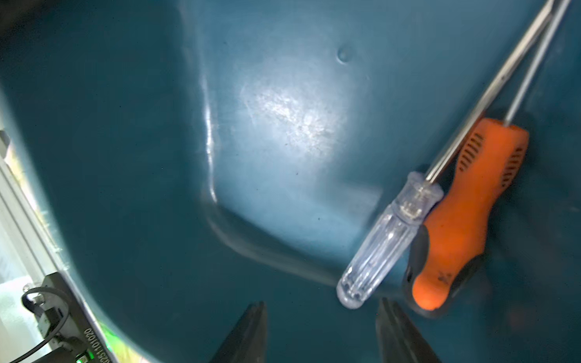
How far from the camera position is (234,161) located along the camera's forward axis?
0.133 metres

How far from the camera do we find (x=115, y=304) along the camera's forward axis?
116 mm

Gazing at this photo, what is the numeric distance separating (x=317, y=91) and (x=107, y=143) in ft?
0.256

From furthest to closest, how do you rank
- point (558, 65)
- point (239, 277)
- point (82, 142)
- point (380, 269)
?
1. point (239, 277)
2. point (380, 269)
3. point (82, 142)
4. point (558, 65)

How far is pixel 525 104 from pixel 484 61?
1.9cm

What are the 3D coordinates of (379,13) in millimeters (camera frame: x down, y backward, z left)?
(-54, -85, -31)

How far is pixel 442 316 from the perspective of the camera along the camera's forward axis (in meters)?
0.107

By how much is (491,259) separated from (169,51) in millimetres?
143

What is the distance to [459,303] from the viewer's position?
0.339 ft

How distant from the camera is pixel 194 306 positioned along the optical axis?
0.429 feet

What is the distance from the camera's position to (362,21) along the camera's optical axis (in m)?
0.088

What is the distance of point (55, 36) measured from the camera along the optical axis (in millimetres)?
74

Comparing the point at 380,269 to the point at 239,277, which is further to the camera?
the point at 239,277

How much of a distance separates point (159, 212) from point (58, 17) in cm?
7.5

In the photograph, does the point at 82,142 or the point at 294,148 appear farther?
the point at 294,148

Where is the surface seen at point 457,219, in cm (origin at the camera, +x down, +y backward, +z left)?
(1.3, -9.3, -6.3)

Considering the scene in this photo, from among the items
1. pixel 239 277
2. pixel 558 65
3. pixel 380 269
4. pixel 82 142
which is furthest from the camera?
pixel 239 277

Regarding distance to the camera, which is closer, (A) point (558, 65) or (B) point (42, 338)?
(A) point (558, 65)

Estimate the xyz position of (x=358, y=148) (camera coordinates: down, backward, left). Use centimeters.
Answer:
(-1.4, -11.1, -3.0)

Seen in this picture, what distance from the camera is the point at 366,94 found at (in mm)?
99

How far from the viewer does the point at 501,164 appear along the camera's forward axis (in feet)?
0.266

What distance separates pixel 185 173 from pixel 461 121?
122 millimetres

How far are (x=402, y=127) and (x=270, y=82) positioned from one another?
56mm
